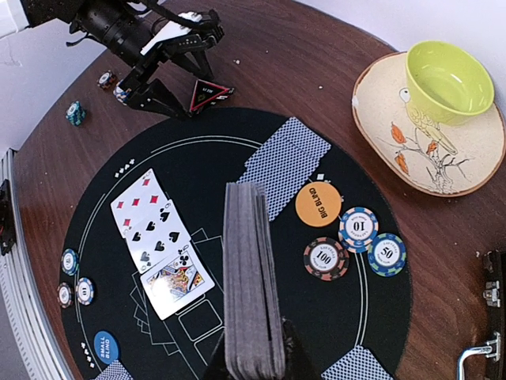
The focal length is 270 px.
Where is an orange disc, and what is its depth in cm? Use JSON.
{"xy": [319, 199], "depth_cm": 27.8}
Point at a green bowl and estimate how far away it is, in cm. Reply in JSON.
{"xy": [451, 87], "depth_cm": 25.8}
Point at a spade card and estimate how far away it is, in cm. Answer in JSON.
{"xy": [155, 239], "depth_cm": 31.1}
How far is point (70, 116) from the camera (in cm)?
42.7
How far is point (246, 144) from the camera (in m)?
0.326
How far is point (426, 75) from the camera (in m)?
0.264
